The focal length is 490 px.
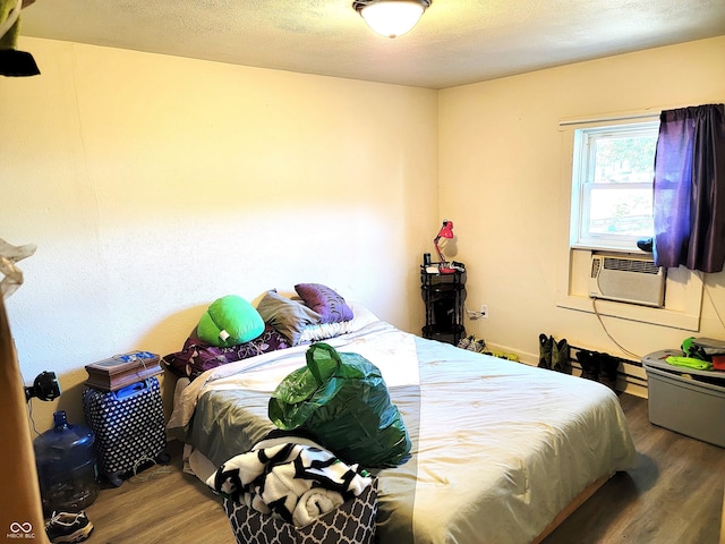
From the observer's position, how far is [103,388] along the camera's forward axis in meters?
2.58

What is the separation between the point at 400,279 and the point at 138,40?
2.68m

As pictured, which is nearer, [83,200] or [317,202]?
[83,200]

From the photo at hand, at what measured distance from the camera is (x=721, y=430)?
9.20ft

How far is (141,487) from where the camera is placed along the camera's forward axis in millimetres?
2629

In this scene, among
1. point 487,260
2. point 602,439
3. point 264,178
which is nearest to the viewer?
point 602,439

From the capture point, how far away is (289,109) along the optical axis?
3494mm

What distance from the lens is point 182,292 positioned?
10.2 ft

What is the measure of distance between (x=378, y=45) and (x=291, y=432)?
2.20 m

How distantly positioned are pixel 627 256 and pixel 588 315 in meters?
0.52

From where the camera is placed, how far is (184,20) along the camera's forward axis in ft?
7.53

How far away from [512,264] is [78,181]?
321 cm

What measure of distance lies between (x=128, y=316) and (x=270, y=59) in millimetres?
1818

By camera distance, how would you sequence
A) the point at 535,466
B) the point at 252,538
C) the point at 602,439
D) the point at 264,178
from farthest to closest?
the point at 264,178, the point at 602,439, the point at 535,466, the point at 252,538

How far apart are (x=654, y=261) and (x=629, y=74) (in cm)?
125

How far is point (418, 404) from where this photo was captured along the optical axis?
7.98ft

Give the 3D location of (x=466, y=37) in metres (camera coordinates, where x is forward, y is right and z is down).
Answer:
(2.70, 0.57, -1.30)

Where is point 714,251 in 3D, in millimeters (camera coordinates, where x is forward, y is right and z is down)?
(2910, 2103, -125)

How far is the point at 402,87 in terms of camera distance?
414cm

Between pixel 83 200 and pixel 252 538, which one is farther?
pixel 83 200

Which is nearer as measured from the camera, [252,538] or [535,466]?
[252,538]

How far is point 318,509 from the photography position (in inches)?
57.7

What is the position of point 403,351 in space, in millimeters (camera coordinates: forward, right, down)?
(3156, 268, 518)
